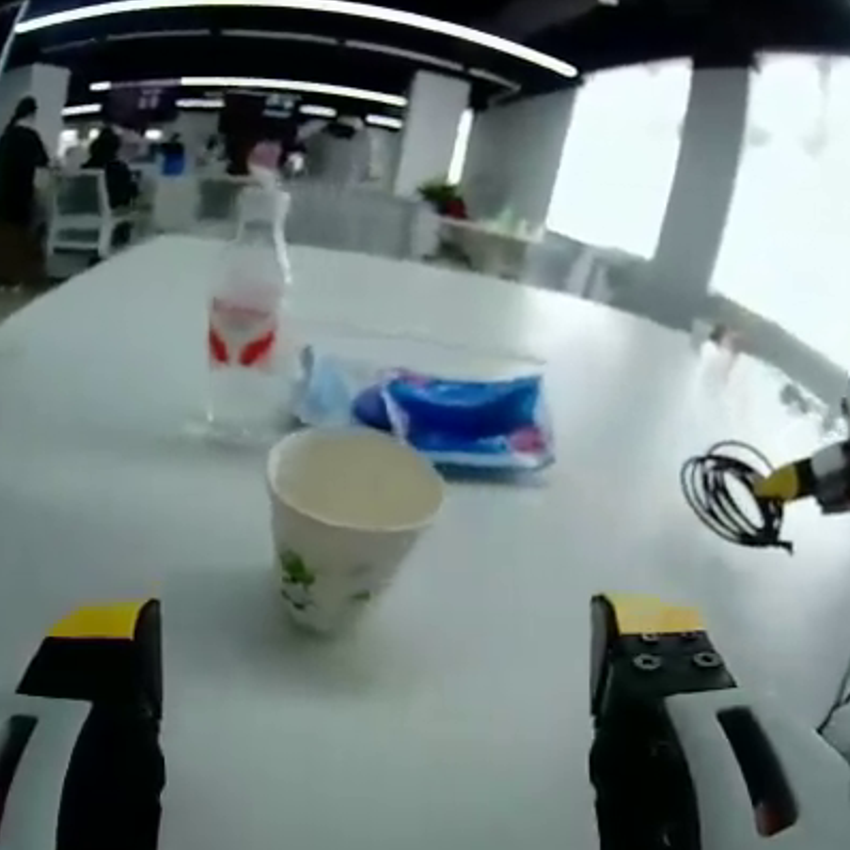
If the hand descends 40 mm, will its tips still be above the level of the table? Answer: yep
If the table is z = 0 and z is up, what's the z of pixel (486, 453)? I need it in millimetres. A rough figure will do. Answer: It's 16 mm up.
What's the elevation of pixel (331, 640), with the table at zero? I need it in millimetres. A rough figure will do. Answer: It's 0 mm up.
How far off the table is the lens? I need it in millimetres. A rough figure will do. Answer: The camera is at 194 mm.
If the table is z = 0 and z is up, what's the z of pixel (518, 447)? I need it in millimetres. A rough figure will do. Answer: Its height is 21 mm.
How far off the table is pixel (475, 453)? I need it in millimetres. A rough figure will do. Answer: It's 16 mm up.
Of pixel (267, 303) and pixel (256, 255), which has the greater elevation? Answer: Pixel (256, 255) is higher.
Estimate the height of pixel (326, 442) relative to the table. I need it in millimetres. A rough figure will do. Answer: It's 76 mm up.
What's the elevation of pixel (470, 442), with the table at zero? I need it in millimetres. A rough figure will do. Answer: Its height is 18 mm.
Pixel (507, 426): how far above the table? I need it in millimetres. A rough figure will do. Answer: Its height is 31 mm.
